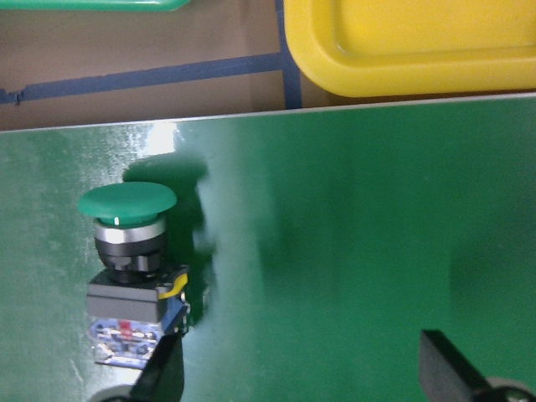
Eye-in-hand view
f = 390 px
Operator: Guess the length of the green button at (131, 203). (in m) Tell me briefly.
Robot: Measured along its longest side, the green button at (131, 203) is about 0.039m.
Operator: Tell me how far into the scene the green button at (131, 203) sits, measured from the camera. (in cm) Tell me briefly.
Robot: Relative to the camera, the green button at (131, 203) sits at a depth of 16.0cm.
